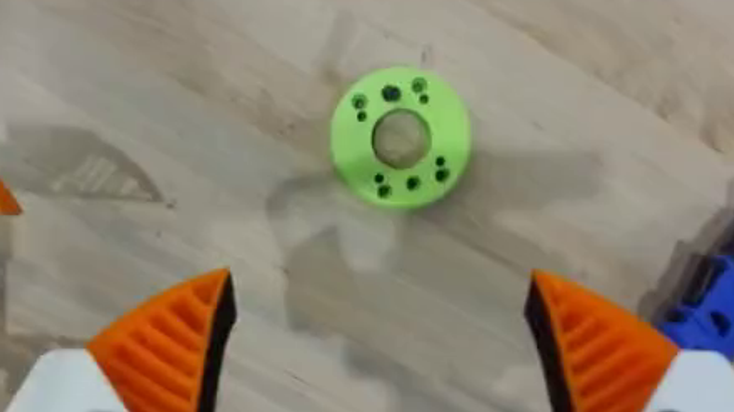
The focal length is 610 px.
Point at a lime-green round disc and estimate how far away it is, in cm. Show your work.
Location: (402, 189)
Endpoints: (400, 67), (400, 207)
Size in pixels = 207 − 67 = 140 px
Actual size ≈ 8.7 cm
Depth = focal length × actual size ÷ size in pixels = 610 × 8.7 ÷ 140 = 37.9 cm
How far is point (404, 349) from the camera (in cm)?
42.8
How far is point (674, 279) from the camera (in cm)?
42.6
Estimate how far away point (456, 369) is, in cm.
43.1
